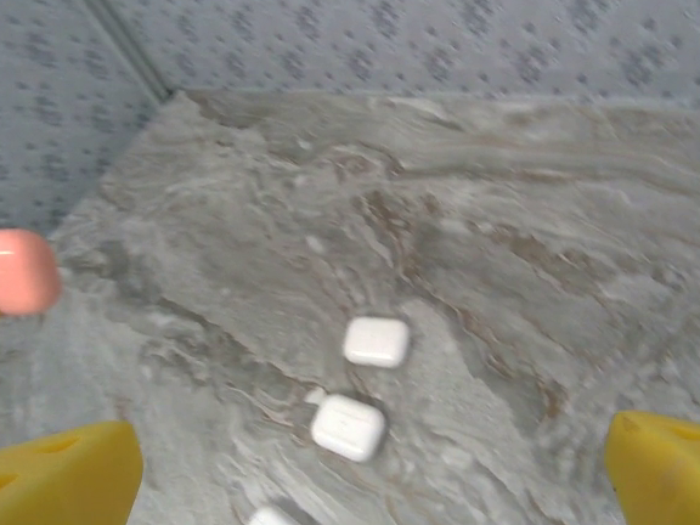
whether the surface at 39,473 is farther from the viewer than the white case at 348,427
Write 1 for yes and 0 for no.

0

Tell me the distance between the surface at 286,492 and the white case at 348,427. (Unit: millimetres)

76 millimetres

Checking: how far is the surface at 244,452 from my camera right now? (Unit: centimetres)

42.3 centimetres

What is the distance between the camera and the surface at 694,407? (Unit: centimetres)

33.1 centimetres

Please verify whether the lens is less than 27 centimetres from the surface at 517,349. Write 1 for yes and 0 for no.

0

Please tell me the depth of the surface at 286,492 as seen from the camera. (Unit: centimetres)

39.2 centimetres

